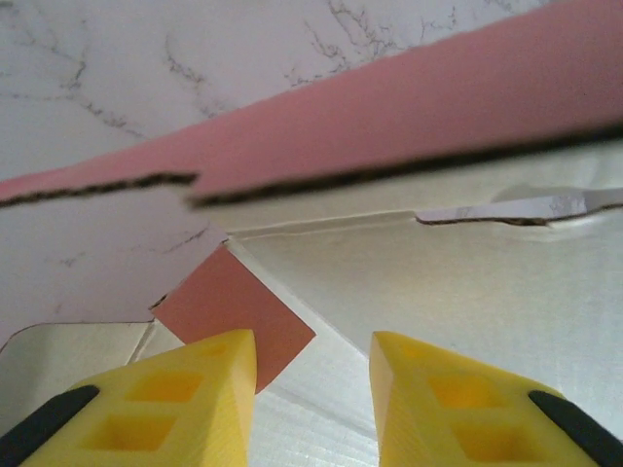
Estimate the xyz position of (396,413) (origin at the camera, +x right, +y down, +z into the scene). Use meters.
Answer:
(0.016, 0.034, 0.070)

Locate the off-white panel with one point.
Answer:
(458,292)

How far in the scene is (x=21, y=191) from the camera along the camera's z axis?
109mm

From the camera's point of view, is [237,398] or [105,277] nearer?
[237,398]

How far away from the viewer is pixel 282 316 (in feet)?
0.306

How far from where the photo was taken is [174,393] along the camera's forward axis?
72 mm

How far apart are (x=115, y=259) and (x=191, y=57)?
0.081 m

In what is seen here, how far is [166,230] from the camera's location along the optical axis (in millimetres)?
136

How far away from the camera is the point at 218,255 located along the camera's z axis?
0.091 metres

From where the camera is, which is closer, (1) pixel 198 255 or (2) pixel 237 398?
(2) pixel 237 398

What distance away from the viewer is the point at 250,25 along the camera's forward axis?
16.4 cm

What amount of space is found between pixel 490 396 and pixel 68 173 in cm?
12.6

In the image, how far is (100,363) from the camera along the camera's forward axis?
12.0cm

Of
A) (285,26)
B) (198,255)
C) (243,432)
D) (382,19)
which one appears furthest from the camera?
(382,19)

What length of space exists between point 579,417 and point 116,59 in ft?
0.504

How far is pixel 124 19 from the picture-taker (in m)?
0.130

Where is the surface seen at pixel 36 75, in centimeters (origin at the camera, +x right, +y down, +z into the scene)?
(-8.2, -4.7, 11.2)

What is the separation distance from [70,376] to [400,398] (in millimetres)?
102
